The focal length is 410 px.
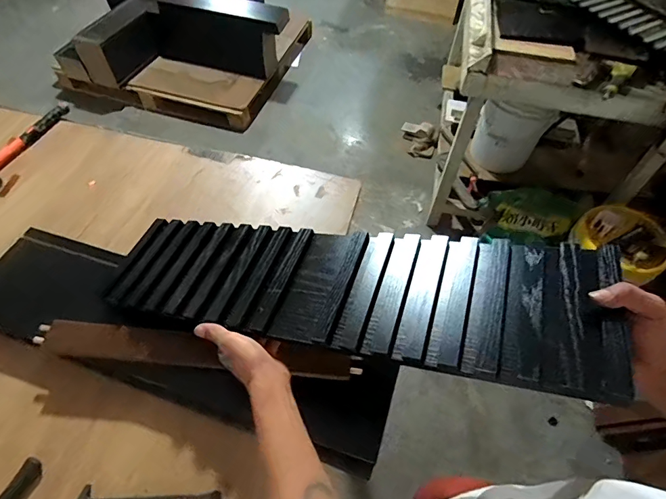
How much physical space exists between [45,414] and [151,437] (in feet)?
0.548

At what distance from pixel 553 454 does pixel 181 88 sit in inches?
99.93

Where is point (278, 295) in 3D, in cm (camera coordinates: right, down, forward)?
(-7.2, 6.1, 54.7)

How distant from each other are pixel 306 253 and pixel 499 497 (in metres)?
0.378

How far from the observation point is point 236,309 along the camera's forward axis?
0.565m

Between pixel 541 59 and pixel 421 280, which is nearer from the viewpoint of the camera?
pixel 421 280

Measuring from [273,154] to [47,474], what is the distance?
201.6 cm

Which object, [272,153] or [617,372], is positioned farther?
[272,153]

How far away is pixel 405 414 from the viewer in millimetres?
1477

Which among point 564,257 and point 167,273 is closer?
point 564,257

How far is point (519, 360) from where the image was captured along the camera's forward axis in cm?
39.9

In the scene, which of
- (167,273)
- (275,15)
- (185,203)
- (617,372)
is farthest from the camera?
(275,15)

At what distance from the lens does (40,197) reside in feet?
2.838

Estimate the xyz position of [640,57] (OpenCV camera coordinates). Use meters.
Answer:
(1.003, -0.625, 1.346)

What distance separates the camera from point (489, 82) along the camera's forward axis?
4.530ft

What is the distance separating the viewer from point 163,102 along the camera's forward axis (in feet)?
8.037

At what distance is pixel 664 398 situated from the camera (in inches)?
15.64

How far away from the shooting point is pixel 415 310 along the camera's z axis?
0.483 metres

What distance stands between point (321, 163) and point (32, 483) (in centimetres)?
199.3

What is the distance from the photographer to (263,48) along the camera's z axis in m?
2.378

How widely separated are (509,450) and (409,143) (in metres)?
1.631

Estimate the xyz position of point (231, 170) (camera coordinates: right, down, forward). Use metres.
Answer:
(-0.223, -0.172, 0.902)

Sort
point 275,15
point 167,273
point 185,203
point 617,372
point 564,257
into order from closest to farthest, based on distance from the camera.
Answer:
point 617,372 → point 564,257 → point 167,273 → point 185,203 → point 275,15
